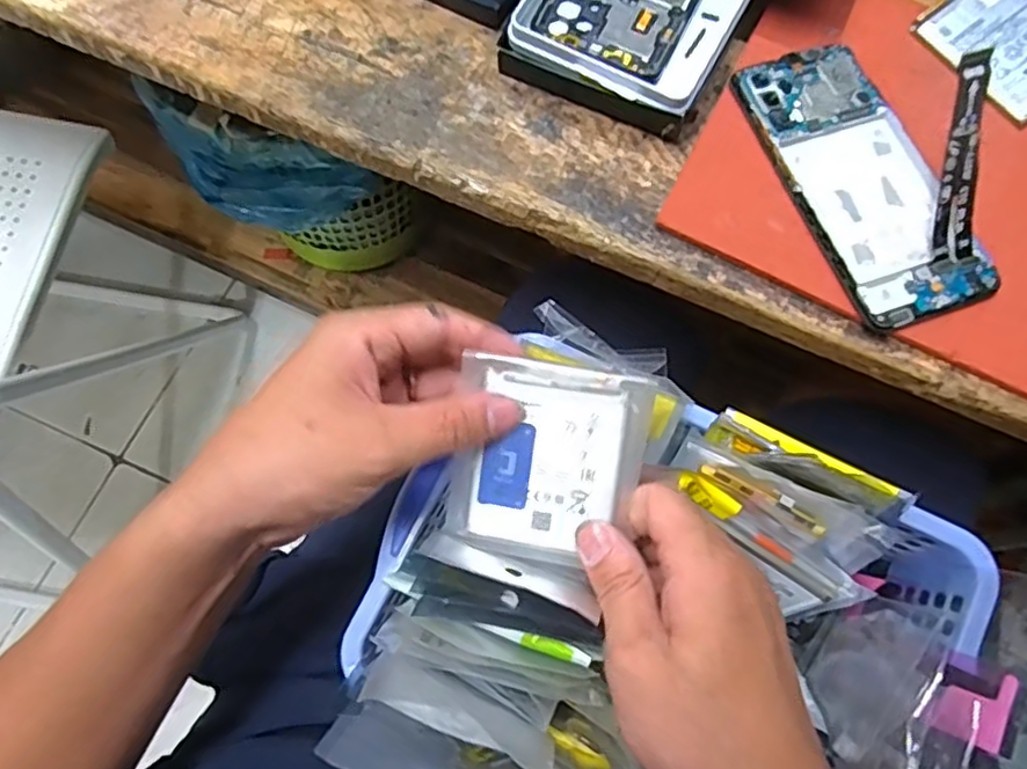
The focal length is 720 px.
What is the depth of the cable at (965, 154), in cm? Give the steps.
Edge pixels: (972, 51), (951, 259)
True size ~ 9.1 cm
Size in the image = sqrt((972 - 951)**2 + (259 - 51)**2) = 209 px
Distance = focal length * true size / size in the image = 720 * 9.1 / 209 = 31.3 cm
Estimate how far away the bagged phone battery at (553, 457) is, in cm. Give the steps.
Edge pixels: (462, 377), (652, 410)
True size ~ 8.5 cm
Size in the image = sqrt((652 - 462)**2 + (410 - 377)**2) = 193 px
Distance = focal length * true size / size in the image = 720 * 8.5 / 193 = 31.7 cm
